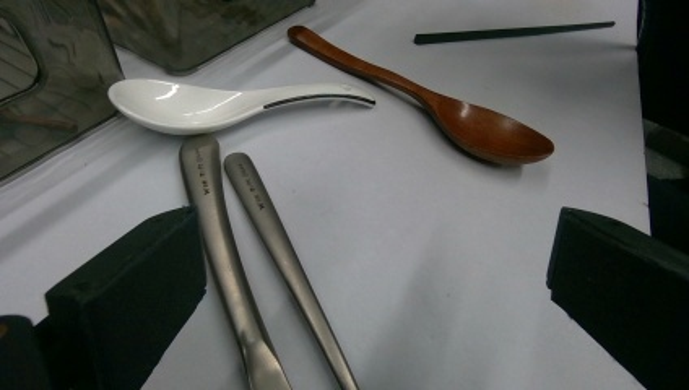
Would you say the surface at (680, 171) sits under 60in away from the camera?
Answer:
yes
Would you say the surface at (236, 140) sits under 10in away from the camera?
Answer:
yes
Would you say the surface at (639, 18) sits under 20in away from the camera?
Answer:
yes
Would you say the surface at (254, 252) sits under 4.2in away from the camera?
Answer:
no
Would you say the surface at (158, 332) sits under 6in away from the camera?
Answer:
yes
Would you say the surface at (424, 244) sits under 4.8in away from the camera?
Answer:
no
